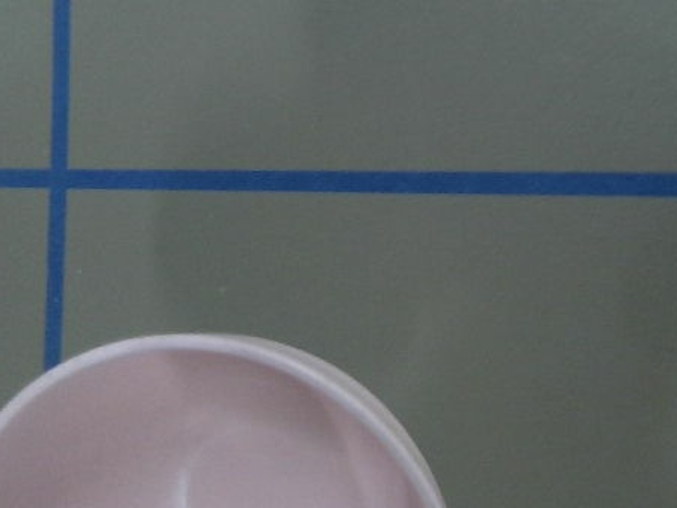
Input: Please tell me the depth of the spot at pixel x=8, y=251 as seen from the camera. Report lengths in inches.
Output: 13.8 in
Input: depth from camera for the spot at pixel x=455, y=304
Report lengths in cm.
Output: 28.4 cm
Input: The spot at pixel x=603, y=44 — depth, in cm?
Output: 26.3 cm
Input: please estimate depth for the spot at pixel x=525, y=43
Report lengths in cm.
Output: 27.2 cm
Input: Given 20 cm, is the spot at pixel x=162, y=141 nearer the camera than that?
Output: no
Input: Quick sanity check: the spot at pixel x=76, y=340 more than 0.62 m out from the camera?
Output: no
